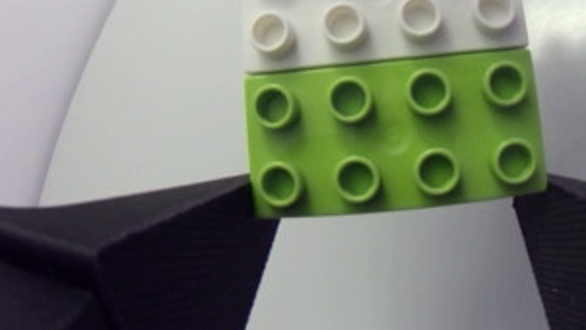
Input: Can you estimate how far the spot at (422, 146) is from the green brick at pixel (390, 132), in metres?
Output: about 0.007 m
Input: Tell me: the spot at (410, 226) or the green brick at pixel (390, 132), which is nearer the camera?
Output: the green brick at pixel (390, 132)
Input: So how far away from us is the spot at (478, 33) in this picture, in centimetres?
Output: about 8.9 cm
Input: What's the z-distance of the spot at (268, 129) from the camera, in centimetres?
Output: about 10.2 cm
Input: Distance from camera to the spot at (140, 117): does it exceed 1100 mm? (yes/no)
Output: no
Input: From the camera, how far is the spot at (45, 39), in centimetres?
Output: about 56.5 cm
